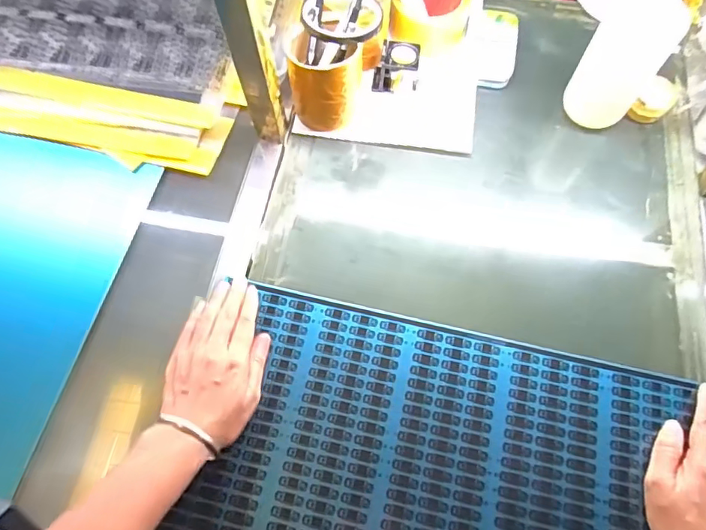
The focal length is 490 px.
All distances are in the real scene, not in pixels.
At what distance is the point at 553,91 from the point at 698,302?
292mm

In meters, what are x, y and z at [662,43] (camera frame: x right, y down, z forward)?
(0.308, -0.220, 0.472)

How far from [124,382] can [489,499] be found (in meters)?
0.37

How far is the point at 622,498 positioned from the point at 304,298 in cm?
33.8

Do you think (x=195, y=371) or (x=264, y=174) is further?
(x=264, y=174)

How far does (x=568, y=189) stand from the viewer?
0.56m

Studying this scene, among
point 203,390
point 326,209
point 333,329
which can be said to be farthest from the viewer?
point 326,209

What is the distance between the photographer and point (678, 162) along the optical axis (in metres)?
0.56

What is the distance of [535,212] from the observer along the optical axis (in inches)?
21.05

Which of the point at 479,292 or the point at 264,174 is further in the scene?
the point at 264,174

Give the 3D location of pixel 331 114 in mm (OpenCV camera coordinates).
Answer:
(-24, -170, 544)

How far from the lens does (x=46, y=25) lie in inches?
24.90

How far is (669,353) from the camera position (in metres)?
0.49

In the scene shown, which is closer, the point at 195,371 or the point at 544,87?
the point at 195,371

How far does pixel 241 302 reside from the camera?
1.593 ft

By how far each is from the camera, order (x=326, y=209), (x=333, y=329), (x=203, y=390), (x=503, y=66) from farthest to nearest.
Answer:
(x=503, y=66), (x=326, y=209), (x=333, y=329), (x=203, y=390)

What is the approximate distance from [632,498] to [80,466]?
1.659ft

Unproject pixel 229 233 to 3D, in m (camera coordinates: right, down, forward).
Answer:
(-0.133, -0.034, 0.527)

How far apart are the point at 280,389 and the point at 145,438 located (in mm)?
125

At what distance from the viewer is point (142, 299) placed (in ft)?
1.70

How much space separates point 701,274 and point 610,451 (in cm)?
22.0

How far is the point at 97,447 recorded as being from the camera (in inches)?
19.08

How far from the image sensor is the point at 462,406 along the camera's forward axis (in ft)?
1.51
